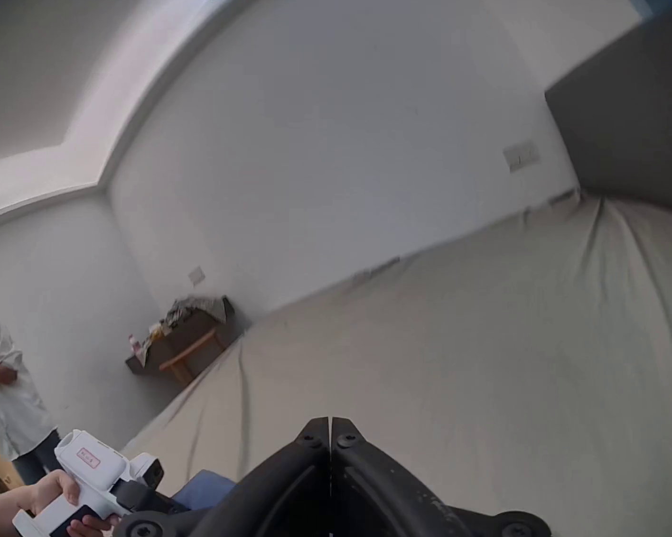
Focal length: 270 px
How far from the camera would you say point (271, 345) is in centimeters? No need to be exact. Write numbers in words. one hundred six centimetres
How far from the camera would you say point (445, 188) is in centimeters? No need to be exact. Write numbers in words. one hundred twenty-one centimetres
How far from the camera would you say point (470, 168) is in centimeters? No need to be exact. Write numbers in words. one hundred fourteen centimetres
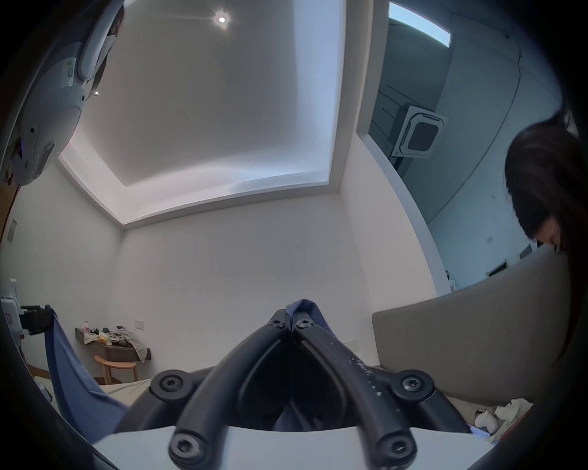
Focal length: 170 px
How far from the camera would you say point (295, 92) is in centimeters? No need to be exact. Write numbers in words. one hundred seventeen centimetres
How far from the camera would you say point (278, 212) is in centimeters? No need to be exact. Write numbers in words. one hundred ninety centimetres
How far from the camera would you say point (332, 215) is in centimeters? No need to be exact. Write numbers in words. one hundred eighty-six centimetres
